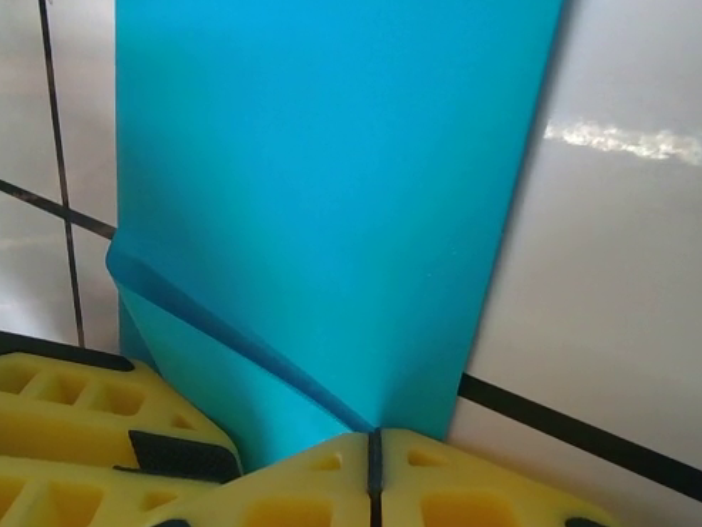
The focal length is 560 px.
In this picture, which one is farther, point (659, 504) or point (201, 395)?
point (201, 395)

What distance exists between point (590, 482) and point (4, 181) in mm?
185

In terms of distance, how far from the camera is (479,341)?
80 mm

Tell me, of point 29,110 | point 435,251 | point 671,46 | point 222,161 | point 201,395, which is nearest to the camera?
point 671,46

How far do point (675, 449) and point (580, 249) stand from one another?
1.02 inches

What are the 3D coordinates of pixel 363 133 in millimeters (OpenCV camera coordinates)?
(2, -19, 83)

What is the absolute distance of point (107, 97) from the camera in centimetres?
12.8

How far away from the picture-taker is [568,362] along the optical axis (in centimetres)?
7.2

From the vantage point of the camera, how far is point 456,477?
7.3cm

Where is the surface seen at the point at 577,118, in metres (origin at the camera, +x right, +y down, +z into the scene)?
(0.026, -0.017, 0.064)

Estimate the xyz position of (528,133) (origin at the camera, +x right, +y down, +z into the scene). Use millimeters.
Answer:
(22, -16, 68)

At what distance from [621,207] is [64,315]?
0.163 metres

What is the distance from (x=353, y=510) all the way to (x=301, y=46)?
0.219ft

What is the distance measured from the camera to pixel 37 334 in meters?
0.192

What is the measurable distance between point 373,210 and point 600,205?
1.31 inches

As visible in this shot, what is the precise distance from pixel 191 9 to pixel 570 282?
82 mm

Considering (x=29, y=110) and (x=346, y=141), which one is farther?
(x=29, y=110)

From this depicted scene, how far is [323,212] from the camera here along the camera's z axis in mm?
93

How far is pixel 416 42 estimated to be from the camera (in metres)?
0.074

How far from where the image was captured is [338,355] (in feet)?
0.322

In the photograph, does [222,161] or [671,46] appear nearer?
[671,46]

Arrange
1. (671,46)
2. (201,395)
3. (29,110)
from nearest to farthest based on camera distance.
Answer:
(671,46), (201,395), (29,110)

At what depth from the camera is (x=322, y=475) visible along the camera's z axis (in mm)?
76
